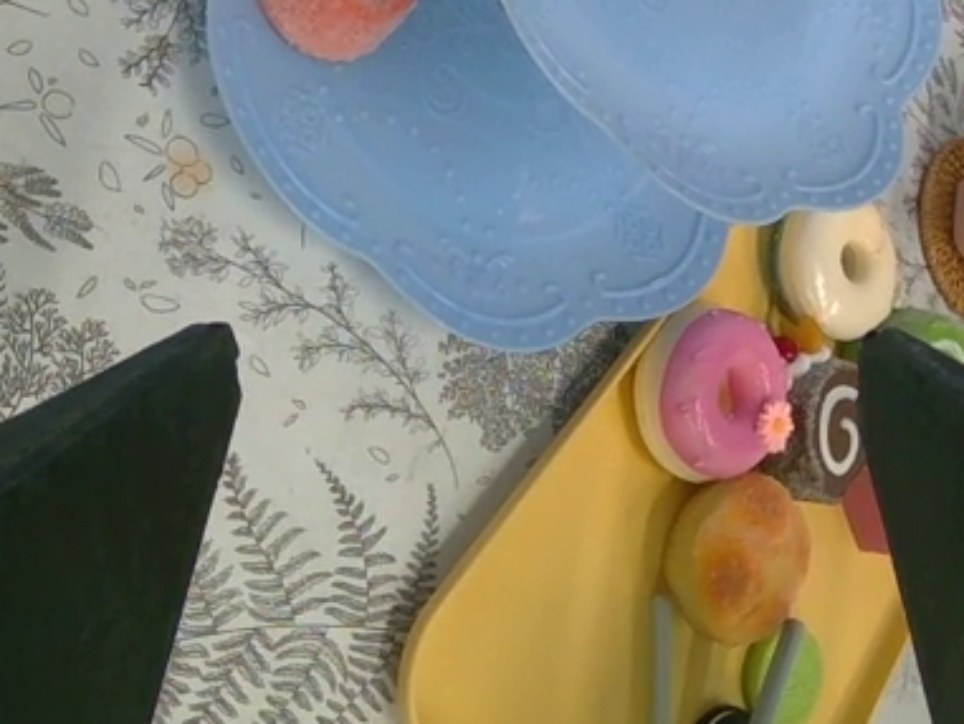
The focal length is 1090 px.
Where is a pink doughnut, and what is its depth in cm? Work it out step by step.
Position in the image: (712, 375)
Edges: (698, 304), (725, 477)
Apparent size = √((725 − 698)² + (477 − 304)²) = 175 px
Actual size ≈ 6.6 cm
Distance = focal length × actual size / apparent size = 1090 × 6.6 / 175 = 41.1 cm
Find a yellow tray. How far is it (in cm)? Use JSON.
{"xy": [525, 654], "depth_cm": 38.0}
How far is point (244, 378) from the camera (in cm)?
32.8
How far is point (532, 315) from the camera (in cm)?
37.7
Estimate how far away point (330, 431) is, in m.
0.344
